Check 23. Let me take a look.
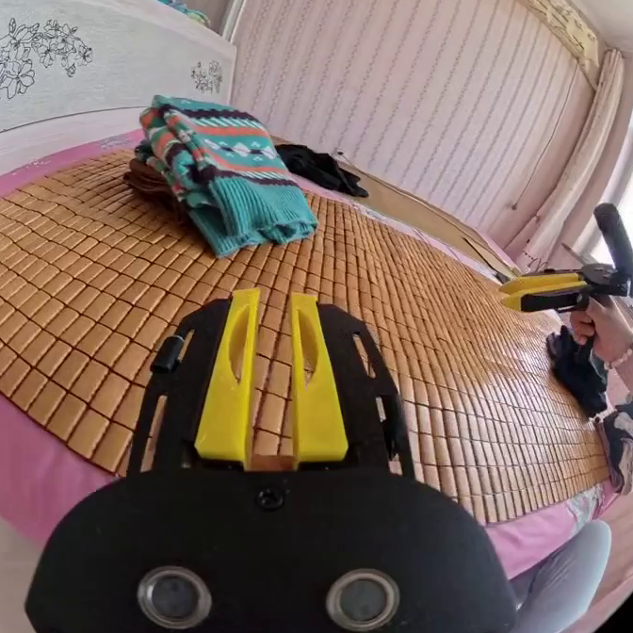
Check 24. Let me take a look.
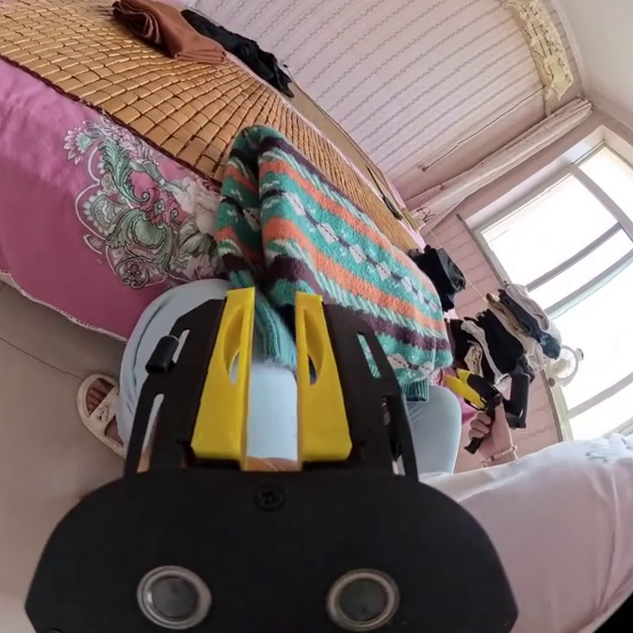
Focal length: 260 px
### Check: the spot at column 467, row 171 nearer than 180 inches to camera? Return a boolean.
true

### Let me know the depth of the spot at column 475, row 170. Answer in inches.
79.9

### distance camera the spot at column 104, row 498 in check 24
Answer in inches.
1.6

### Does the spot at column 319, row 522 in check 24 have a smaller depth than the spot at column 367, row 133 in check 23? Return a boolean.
true

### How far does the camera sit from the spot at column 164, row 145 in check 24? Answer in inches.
9.4

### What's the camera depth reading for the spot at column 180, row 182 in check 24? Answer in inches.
9.6

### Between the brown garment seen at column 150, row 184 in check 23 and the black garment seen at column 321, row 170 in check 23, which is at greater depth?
black garment

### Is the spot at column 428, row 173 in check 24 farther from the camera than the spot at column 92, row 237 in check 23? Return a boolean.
true

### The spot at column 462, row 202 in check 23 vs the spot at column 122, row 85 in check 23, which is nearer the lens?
spot at column 122, row 85 in check 23

